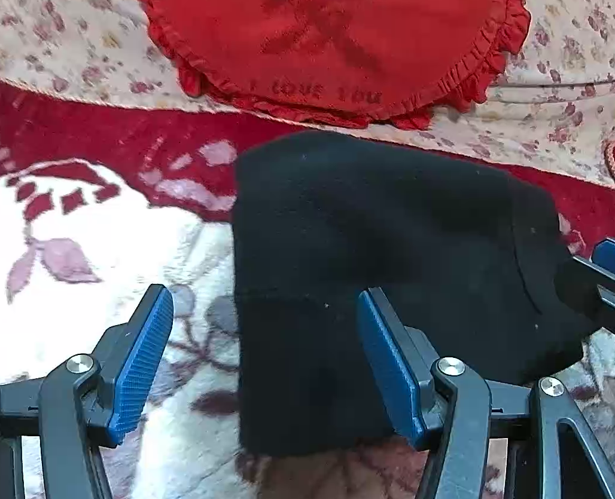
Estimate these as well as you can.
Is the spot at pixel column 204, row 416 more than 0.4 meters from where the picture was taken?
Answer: nope
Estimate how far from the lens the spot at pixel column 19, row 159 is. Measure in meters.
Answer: ~0.262 meters
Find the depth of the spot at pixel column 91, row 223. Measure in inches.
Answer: ~8.8 inches
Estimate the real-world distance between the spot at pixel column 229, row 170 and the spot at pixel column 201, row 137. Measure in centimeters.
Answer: ~4.8 centimeters
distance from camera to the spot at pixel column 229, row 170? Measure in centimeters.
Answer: ~25.9 centimeters
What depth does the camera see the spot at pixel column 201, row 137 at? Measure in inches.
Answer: ~11.0 inches
